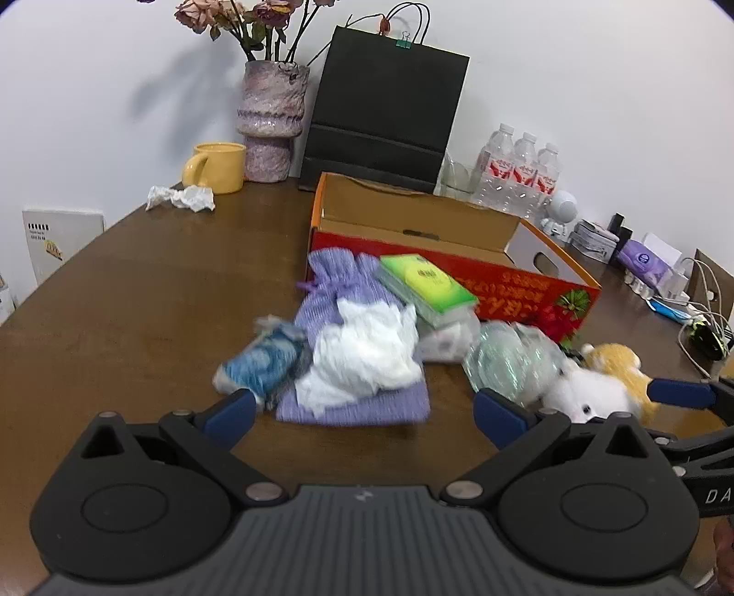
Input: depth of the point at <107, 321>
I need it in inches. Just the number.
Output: 9.0
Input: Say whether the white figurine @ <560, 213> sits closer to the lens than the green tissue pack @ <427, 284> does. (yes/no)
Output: no
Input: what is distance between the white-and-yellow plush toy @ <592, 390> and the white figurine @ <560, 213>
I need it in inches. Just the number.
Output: 24.8
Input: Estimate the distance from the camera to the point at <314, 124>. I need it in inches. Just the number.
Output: 21.6
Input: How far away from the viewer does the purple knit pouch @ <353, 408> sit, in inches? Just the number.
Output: 8.0
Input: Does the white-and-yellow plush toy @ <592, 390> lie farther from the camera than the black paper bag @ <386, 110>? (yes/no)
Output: no
